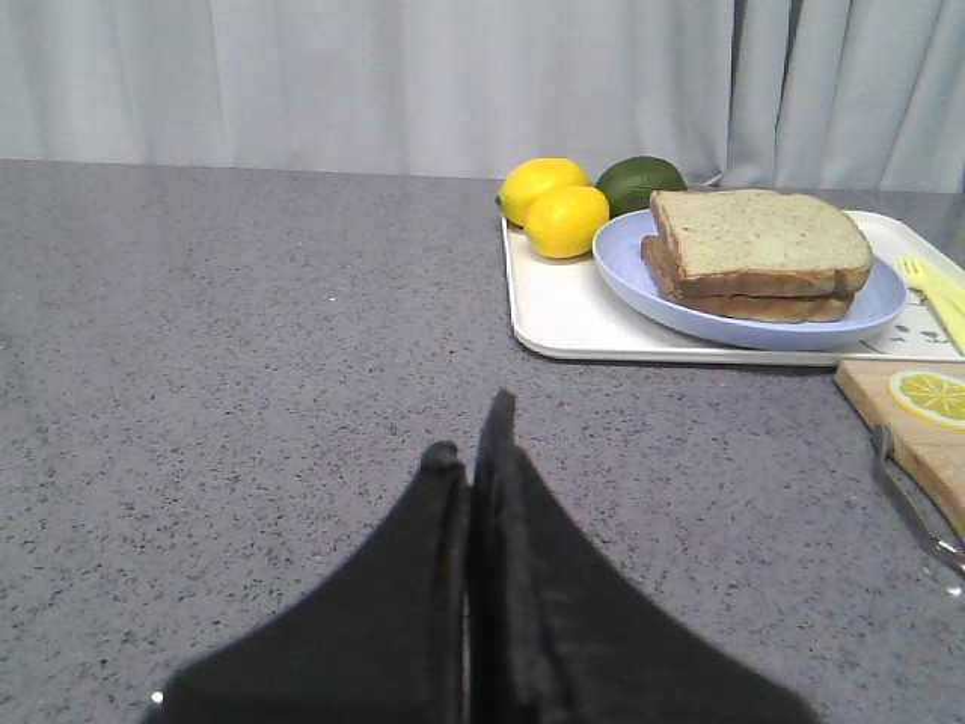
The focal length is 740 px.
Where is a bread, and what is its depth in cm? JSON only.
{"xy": [756, 242], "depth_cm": 53.0}
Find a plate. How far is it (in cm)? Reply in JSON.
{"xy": [879, 302], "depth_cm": 54.1}
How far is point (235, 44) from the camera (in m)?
0.715
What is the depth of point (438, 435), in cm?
42.1
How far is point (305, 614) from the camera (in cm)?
7.0
